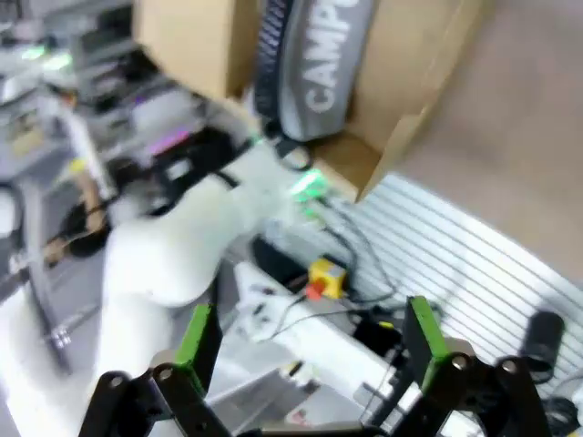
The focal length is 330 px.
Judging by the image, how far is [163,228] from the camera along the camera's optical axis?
44.1 cm

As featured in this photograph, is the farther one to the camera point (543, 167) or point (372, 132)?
point (372, 132)

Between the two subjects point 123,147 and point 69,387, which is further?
point 123,147

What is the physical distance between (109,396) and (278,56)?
235mm

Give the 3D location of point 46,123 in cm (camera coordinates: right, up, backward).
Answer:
(-206.3, 85.7, -215.5)

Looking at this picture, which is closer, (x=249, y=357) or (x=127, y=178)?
(x=249, y=357)

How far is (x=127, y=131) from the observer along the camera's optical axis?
1.992m

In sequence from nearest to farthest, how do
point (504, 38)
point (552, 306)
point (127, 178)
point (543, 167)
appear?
point (504, 38), point (543, 167), point (552, 306), point (127, 178)

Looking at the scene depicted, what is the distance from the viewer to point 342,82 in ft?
0.972

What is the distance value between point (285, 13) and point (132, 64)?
2.281 m

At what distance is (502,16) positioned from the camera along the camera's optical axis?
0.600 feet

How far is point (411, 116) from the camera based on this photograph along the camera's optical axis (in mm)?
220

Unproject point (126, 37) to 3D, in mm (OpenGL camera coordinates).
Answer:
(-1057, 1201, -1701)

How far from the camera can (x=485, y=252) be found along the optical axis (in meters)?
0.475

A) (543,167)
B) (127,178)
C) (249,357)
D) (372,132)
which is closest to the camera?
(543,167)

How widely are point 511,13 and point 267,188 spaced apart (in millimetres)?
445

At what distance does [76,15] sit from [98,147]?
87.9cm

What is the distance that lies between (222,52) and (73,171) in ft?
7.389

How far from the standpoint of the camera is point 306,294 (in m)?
0.791

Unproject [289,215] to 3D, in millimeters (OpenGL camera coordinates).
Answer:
(-4, 19, -629)

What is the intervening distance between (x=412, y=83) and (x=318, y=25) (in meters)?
0.101

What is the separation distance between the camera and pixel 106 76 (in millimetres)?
1900

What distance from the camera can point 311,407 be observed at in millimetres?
896
